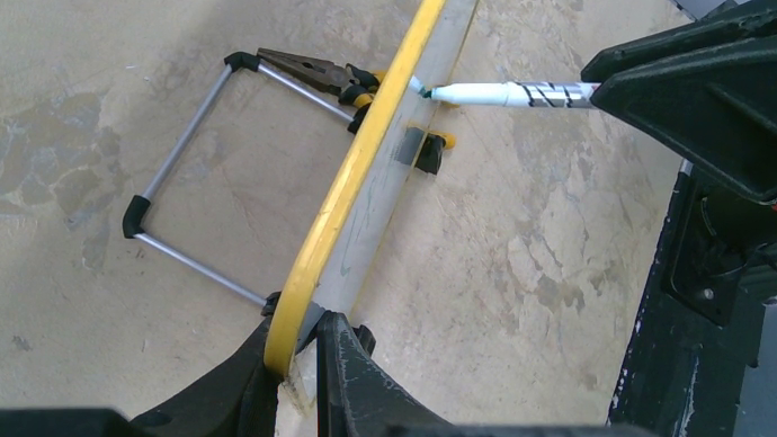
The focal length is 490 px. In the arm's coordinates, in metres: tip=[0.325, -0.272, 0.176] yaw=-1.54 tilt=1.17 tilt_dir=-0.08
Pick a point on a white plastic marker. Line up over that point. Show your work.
White plastic marker: at (508, 95)
Going straight down, the gripper lands at: (305, 322)
Gap right in the picture: about 0.076 m
Gap up in the picture: about 0.088 m
Picture right, in the arm's axes = (cos(yaw), sin(yaw)) = (cos(-1.54), sin(-1.54)) = (0.031, -1.000)
Picture up, in the arm's axes = (-sin(yaw), cos(yaw)) = (1.000, 0.031)
Move = gap right * picture right + gap up * picture up = 0.076 * (0.031, -1.000) + 0.088 * (1.000, 0.031) = (0.090, -0.073) m
Target = tip + move = (0.325, -0.272) + (0.090, -0.073) = (0.415, -0.345) m
Length of the move = sqrt(0.090^2 + (-0.073)^2) = 0.116 m
Lined up already (within 0.02 m)? 0.116 >= 0.02, so no
